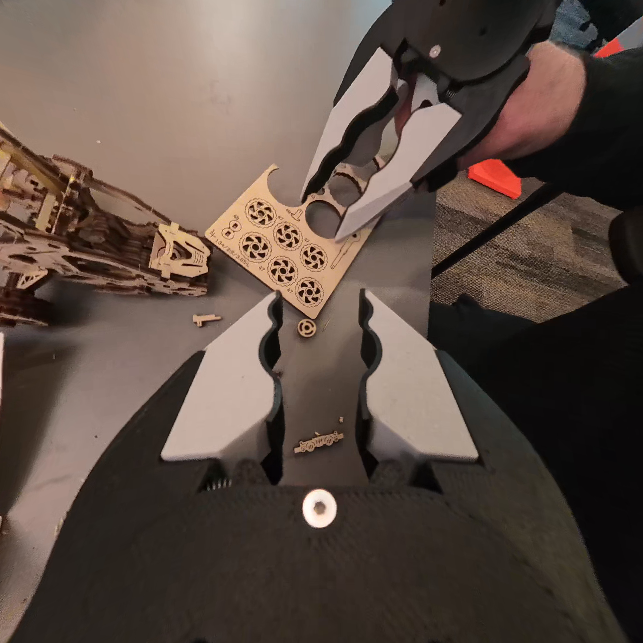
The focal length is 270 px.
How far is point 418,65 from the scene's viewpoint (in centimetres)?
16.2

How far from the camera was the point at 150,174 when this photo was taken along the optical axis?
0.195 meters

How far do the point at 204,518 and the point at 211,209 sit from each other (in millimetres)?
201

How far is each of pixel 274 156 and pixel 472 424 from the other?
242 mm

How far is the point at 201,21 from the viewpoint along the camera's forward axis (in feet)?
0.818

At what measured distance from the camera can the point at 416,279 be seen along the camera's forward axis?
227 mm

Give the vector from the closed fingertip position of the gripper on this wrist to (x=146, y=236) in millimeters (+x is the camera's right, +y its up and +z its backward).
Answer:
(-104, 35, -9)

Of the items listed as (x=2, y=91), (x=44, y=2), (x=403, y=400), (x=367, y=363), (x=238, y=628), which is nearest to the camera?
(x=238, y=628)

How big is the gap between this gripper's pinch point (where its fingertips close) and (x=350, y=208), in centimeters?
7.5

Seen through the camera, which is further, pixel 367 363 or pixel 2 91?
pixel 2 91

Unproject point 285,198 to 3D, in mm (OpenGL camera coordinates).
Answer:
(-29, 100, -218)

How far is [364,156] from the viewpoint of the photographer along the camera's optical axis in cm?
22.1

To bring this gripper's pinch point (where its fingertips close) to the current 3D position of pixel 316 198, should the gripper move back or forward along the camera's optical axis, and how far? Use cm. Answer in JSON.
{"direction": "forward", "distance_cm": 6.0}

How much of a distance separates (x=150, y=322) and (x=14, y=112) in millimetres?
175

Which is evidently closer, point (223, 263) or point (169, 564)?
point (169, 564)

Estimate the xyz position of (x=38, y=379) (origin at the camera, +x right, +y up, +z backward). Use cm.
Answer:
(-15.2, -3.1, -14.5)

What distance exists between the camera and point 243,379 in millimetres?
81

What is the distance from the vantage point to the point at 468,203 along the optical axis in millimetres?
1296

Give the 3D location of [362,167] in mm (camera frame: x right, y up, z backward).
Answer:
(37, 139, -243)

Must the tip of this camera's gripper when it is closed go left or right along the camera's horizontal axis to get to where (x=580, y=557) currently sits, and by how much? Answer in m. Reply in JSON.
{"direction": "right", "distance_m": 0.044}

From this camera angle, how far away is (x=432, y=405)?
0.073 metres

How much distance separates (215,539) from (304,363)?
138 millimetres

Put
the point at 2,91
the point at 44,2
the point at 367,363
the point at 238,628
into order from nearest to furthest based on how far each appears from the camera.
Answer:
the point at 238,628
the point at 367,363
the point at 2,91
the point at 44,2

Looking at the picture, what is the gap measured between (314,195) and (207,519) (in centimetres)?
21.2

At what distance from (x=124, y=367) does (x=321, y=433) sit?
4.88 inches

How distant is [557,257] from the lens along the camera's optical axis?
1359 mm

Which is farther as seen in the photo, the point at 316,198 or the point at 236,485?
the point at 316,198
